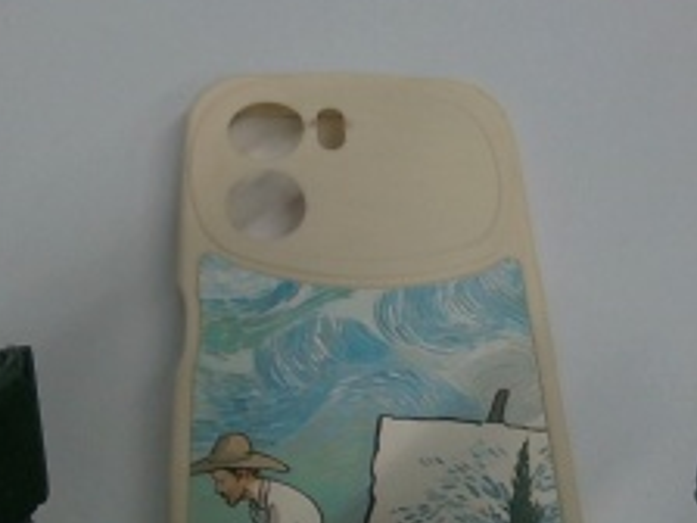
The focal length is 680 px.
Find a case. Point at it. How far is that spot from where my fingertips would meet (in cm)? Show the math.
Where the fingertips would meet: pixel (368, 371), depth ≈ 11.4 cm
Case: pixel (359, 406), depth ≈ 14.0 cm
Ahead = object depth - fingertip depth = 14.0 - 11.4 = 2.6 cm
Right of the fingertips ≈ 0.0 cm
Down from the fingertips ≈ 0.9 cm
Distance = √(ahead² + right² + down²) = √(2.6² + 0.0² + 0.9²) = 2.8 cm
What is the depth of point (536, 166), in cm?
18.1
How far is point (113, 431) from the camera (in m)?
0.147
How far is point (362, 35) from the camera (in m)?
0.193
